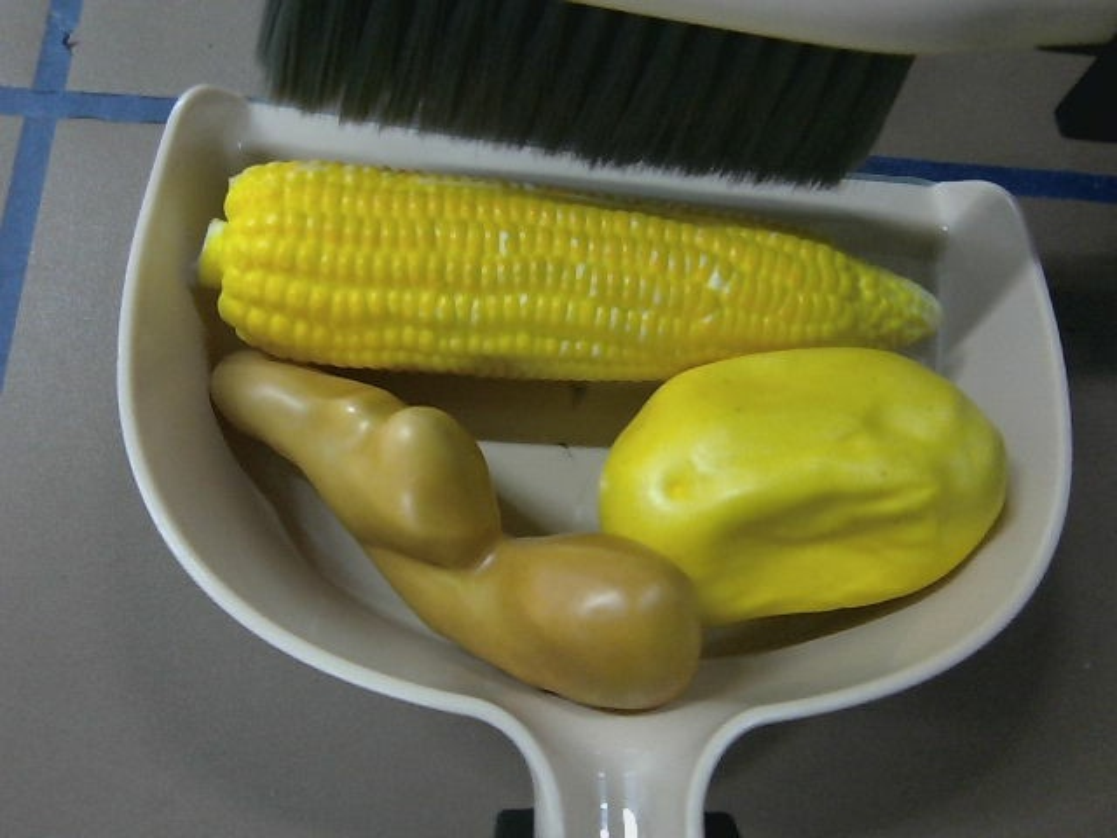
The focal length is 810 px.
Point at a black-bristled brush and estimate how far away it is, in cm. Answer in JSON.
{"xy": [599, 86], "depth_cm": 17.2}
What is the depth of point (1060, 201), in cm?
26.1
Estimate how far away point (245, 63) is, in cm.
25.5
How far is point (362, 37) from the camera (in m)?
0.164
